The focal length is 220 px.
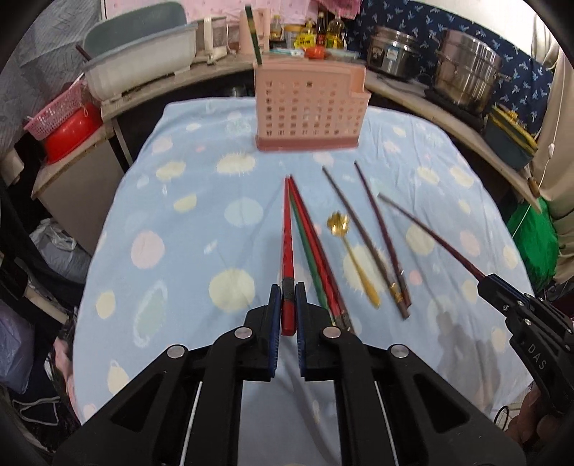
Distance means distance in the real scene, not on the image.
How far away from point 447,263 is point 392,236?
89mm

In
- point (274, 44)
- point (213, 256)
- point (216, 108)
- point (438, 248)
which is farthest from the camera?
point (274, 44)

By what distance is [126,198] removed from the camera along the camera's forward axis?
270mm

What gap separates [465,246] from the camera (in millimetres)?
251

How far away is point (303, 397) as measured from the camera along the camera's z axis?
14.7 cm

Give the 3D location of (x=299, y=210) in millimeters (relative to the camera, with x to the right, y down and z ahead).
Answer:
(14, -27, 269)

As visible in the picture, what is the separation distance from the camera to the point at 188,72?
542 millimetres

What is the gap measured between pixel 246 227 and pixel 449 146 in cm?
51.2

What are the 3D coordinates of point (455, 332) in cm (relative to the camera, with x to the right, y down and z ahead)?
(19.0, 11.3, 17.8)

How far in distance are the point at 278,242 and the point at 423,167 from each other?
31.9cm

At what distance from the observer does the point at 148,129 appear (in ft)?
1.801

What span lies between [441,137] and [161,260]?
2.061ft

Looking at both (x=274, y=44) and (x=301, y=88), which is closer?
(x=301, y=88)

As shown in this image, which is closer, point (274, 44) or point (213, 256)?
point (213, 256)

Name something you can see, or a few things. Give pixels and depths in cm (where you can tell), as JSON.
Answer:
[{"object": "pink utensil basket", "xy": [308, 110], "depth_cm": 29.8}, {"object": "green chopstick", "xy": [253, 33]}, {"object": "gold spoon", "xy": [353, 258], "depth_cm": 23.6}, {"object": "grey tub", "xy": [143, 68], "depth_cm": 42.8}, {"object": "light blue spotted cloth", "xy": [179, 229], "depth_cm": 24.3}, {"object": "bright red chopstick", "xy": [287, 236]}]

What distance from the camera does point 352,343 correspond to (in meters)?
0.065

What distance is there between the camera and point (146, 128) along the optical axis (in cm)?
54.4

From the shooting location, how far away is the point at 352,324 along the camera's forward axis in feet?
0.623
